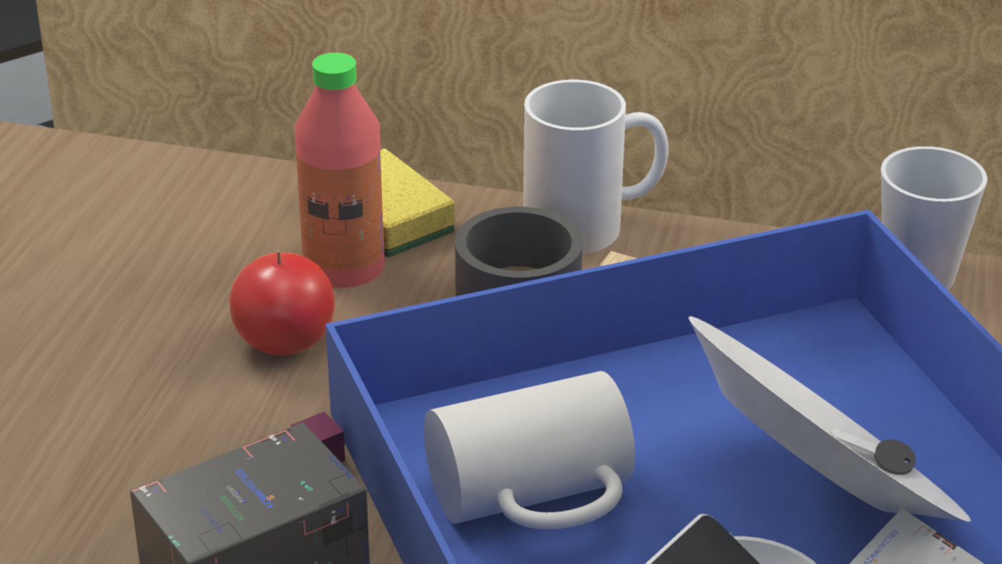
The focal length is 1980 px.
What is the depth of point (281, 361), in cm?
137.8
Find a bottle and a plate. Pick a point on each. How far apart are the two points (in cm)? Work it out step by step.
Bottle: pixel (340, 177), depth ≈ 139.8 cm
Plate: pixel (811, 434), depth ≈ 111.2 cm
Difference across the image ≈ 32.9 cm
Depth difference = 139.8 - 111.2 = 28.6 cm
Total distance = √(difference across the image² + depth difference²) = √(32.9² + 28.6²) = 43.6 cm
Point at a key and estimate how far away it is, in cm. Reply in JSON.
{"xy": [883, 452], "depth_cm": 125.9}
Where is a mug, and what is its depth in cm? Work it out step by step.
Location: (583, 156)
Edge pixels: (541, 208), (622, 98)
Span in the image = √((622 - 541)² + (208 - 98)²) = 137 px
True span ≈ 10.1 cm
Distance from the camera = focal length · true span / span in the image = 1980 · 10.1 / 137 = 146.0 cm
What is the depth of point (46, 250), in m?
1.490
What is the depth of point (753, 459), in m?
1.289
